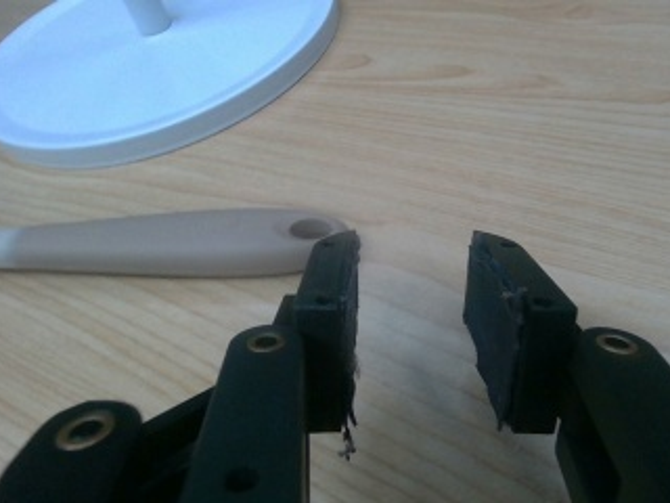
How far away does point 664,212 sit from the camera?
140 millimetres

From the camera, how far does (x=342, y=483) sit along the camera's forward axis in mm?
115

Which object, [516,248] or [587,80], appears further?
[587,80]

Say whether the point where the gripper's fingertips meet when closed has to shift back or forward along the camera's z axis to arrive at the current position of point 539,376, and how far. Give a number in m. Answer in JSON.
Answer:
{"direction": "back", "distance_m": 0.038}

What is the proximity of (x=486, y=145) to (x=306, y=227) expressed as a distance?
80 mm

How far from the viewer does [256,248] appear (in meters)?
0.148

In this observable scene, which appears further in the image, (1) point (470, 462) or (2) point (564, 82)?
(2) point (564, 82)

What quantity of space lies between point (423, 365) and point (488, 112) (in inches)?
4.48

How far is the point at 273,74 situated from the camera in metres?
0.216

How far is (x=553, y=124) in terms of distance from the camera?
17.3 cm

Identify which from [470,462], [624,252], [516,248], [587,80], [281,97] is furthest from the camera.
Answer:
[281,97]

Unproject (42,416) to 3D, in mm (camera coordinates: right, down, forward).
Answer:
(-89, 51, 146)

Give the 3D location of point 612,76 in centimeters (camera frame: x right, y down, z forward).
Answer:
(11.7, -7.4, 18.3)

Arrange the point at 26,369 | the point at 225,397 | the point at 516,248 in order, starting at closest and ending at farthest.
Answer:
the point at 225,397 < the point at 516,248 < the point at 26,369

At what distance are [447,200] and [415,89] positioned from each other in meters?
0.070

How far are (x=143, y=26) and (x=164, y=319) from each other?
0.191m

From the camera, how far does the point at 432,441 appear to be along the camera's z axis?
0.116 meters

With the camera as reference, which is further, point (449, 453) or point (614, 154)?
point (614, 154)

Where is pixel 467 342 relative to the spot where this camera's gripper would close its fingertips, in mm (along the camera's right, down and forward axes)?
(21, 20, 18)

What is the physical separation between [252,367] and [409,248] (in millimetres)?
95

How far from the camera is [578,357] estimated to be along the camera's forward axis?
0.222 feet

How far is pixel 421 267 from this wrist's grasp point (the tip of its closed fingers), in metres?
0.038

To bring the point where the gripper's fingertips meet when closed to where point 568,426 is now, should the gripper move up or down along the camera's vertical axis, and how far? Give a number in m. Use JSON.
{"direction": "down", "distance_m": 0.020}

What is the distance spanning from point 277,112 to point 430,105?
7.1 centimetres

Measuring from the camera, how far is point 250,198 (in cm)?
18.4

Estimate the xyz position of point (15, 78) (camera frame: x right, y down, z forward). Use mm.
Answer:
(-179, -97, 268)

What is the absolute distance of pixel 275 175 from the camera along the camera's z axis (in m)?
0.189
